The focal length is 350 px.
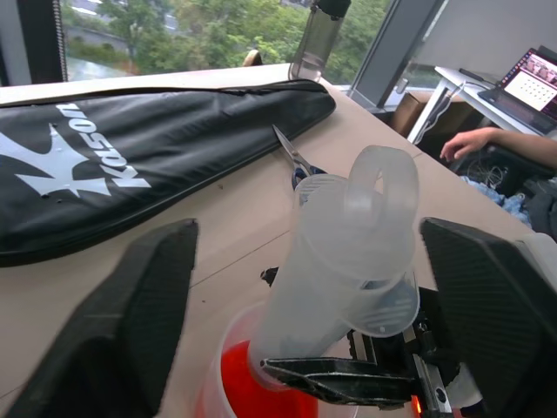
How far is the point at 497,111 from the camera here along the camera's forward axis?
1.434 metres

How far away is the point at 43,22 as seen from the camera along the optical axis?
54.7cm

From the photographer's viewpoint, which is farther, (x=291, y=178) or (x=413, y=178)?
(x=291, y=178)

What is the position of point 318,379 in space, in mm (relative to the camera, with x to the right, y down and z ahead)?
(17, 73, 147)

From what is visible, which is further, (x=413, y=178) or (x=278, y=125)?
(x=278, y=125)

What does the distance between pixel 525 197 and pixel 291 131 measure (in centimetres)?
97.0

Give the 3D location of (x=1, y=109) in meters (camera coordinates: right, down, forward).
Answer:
(-0.315, -0.115, 0.384)

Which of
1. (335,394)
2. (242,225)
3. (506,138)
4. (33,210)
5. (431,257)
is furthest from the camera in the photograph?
(506,138)

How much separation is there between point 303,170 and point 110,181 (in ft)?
0.830

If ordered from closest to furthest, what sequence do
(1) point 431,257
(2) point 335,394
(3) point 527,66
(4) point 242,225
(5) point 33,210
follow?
1. (1) point 431,257
2. (2) point 335,394
3. (5) point 33,210
4. (4) point 242,225
5. (3) point 527,66

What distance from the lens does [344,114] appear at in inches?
28.17

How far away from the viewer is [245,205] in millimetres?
425

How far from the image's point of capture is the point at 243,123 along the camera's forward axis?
494 millimetres

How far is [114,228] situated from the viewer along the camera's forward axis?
334 millimetres

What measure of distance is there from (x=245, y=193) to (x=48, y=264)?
22.4cm

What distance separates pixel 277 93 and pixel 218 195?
24.5 centimetres

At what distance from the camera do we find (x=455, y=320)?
85mm

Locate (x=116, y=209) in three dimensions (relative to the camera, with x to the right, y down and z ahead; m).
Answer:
(-0.162, -0.001, 0.339)

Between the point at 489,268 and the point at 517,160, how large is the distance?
1.322 m

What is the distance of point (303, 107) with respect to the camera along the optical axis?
0.589 metres

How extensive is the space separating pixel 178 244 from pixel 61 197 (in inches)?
11.91

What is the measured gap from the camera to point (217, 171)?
16.79 inches
